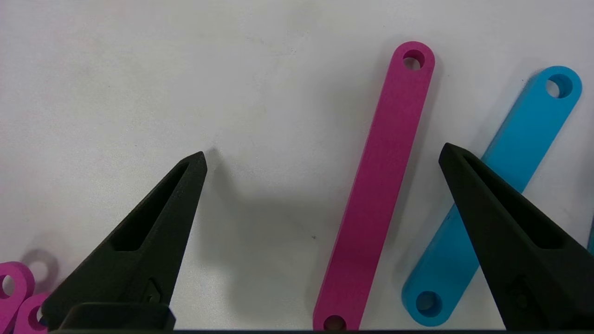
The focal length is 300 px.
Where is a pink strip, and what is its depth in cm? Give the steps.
Pixel: (341, 303)
Edges: (354, 182), (397, 195)
Size in the image = sqrt((397 - 354)^2 + (195 - 182)^2) = 45 px
Physical size ≈ 1.7 cm
Distance = focal length * physical size / size in the image = 300 * 1.7 / 45 = 11.3 cm
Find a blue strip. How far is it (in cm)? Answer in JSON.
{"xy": [440, 277], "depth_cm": 11.4}
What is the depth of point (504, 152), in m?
0.119
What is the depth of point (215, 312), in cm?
12.7
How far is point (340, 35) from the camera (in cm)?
13.6
